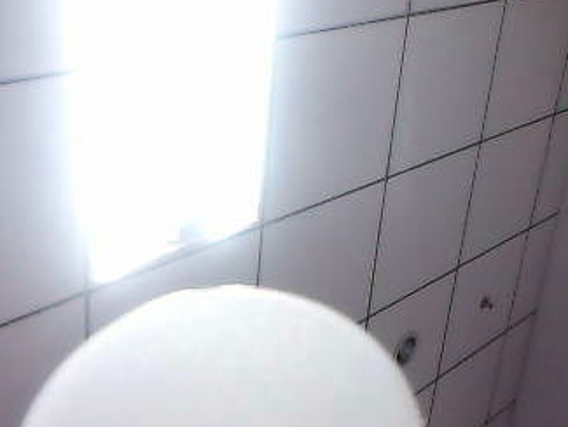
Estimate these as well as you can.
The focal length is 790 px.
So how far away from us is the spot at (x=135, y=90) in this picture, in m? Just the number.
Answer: 1.87
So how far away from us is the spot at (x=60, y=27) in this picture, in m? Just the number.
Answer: 1.67
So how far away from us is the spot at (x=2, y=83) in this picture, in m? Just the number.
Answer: 1.64
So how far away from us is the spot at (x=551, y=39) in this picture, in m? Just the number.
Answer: 3.14
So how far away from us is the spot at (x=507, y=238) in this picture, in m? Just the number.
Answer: 3.55
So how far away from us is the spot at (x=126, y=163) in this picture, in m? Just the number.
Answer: 1.95
